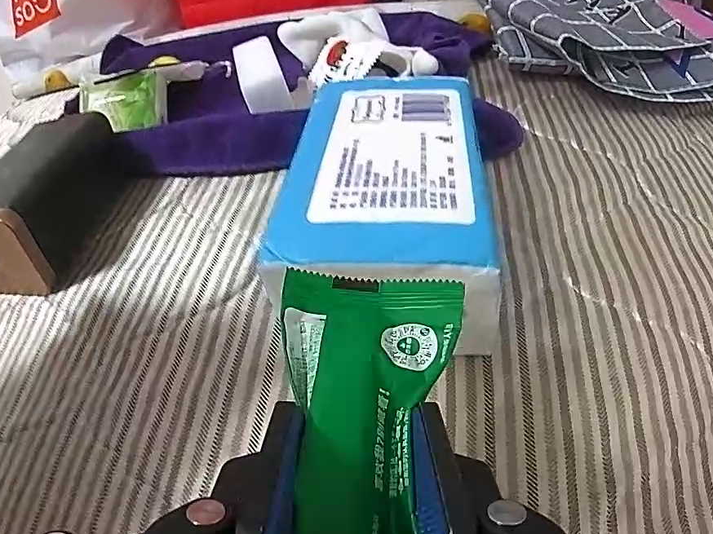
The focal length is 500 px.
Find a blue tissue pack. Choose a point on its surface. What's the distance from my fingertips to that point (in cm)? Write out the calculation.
Where the fingertips would meet: at (360, 427), depth ≈ 12.9 cm
Blue tissue pack: at (384, 192), depth ≈ 19.9 cm
Forward = object depth - fingertip depth = 19.9 - 12.9 = 7.0 cm
Right of the fingertips ≈ 1.0 cm
Down from the fingertips ≈ -7.5 cm
Distance = √(forward² + right² + down²) = √(7.0² + 1.0² + (-7.5)²) = 10.3 cm
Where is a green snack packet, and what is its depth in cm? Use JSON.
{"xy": [130, 101], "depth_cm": 35.0}
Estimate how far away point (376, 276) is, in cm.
17.9
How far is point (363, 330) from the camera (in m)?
0.140
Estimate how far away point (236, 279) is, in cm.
26.2
